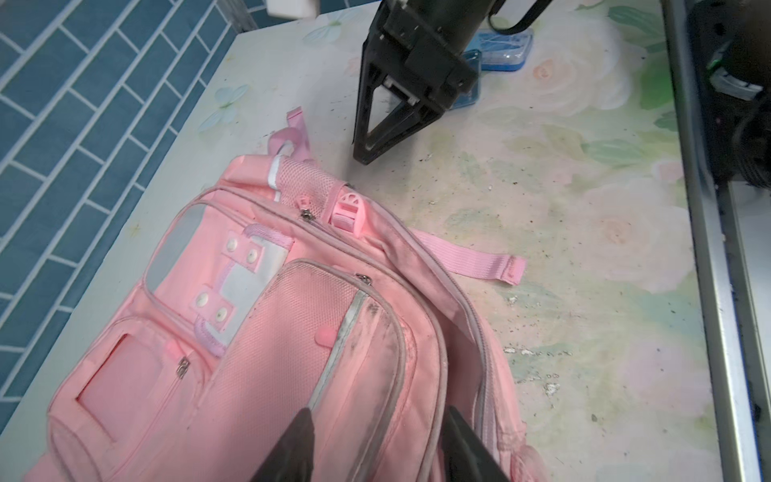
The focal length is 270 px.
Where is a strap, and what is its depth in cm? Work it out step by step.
Position in the image: (293, 134)
Endpoints: (269, 138), (307, 133)
Apparent size = sqrt((307 - 269)^2 + (138 - 133)^2) = 38 px
Actual size ≈ 6.0 cm
Depth = focal length * actual size / apparent size = 270 * 6.0 / 38 = 42.6 cm
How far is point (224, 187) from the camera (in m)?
0.29
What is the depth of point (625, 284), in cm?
21.3
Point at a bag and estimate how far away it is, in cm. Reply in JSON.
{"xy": [293, 303], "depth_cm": 21.1}
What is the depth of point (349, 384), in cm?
17.5
